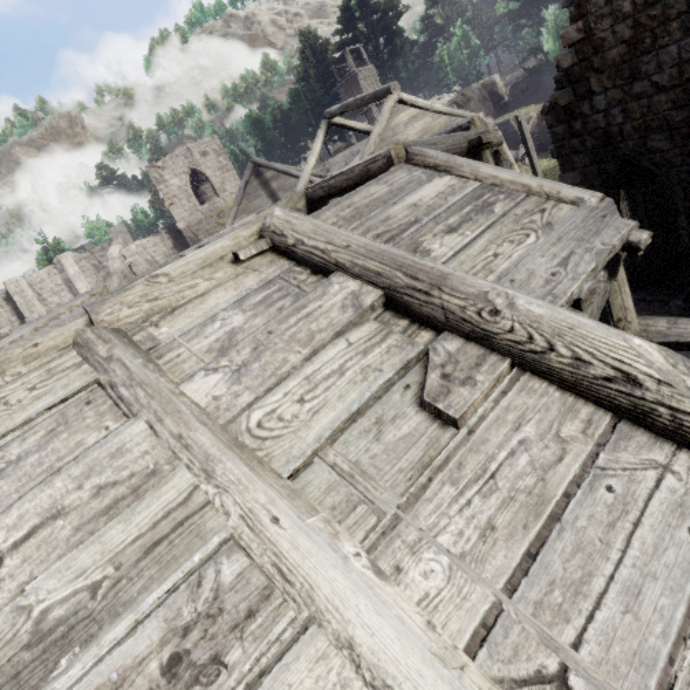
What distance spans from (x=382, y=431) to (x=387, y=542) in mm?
714

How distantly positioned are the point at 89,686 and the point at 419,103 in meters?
18.2

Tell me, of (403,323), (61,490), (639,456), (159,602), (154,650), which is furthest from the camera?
(403,323)

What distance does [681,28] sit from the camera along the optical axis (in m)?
8.23

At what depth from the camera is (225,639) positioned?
2198 millimetres

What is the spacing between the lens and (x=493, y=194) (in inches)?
198

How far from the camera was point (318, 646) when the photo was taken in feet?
6.93

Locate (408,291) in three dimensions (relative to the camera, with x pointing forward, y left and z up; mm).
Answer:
(3584, -518, 449)

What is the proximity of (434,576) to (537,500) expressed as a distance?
2.34 feet

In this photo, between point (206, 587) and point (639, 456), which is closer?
point (206, 587)

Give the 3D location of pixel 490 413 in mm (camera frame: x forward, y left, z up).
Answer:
(2890, -943, -434)

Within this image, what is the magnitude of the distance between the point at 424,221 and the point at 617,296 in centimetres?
241

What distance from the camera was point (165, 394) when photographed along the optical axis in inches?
124

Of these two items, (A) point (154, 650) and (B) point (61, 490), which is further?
(B) point (61, 490)

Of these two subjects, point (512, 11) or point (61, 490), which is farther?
point (512, 11)

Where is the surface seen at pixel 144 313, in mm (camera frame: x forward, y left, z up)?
(3929, 1806, 296)

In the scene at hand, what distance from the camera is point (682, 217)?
10.2 meters

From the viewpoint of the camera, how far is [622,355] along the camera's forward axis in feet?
8.97

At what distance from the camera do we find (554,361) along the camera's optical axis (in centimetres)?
294

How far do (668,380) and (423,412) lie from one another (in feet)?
4.71

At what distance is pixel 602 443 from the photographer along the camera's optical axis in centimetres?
266

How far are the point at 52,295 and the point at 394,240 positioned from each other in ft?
138

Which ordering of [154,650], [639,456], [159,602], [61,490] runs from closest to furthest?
[154,650], [159,602], [639,456], [61,490]
